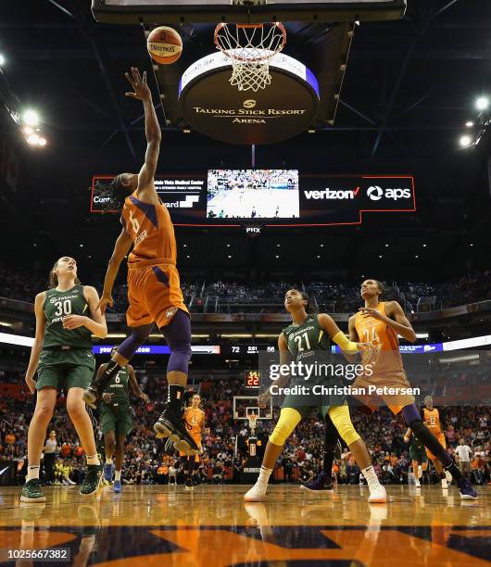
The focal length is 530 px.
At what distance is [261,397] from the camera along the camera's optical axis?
5.31 meters

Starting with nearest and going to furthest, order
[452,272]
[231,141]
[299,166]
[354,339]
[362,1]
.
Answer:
1. [362,1]
2. [354,339]
3. [231,141]
4. [299,166]
5. [452,272]

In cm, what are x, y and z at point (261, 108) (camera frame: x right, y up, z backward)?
(34, 361, -1090)

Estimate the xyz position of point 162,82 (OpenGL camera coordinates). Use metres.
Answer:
(-1.70, 4.12, -10.83)

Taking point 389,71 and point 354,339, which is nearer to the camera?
point 354,339

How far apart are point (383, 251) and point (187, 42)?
18713mm

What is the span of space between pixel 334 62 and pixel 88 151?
51.6 ft

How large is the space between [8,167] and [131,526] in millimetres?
21327

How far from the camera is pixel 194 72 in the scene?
996 centimetres

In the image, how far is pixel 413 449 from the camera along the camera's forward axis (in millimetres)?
11125

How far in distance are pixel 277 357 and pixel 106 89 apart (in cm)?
1559

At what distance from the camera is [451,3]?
44.6 feet

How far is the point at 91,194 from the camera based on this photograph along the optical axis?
21203 mm

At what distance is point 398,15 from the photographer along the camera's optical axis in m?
4.60

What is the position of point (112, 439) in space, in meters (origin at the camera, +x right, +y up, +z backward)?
(-1.99, -2.34, -7.89)

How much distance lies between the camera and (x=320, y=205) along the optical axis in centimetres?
1962

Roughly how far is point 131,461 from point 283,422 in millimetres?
12880

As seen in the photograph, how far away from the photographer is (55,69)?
1833cm

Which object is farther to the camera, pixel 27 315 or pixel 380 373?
pixel 27 315

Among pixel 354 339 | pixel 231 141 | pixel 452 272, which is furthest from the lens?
pixel 452 272

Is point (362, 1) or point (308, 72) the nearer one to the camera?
point (362, 1)

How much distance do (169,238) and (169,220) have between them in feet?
0.44

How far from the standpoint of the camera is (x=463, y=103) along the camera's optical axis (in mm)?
19562
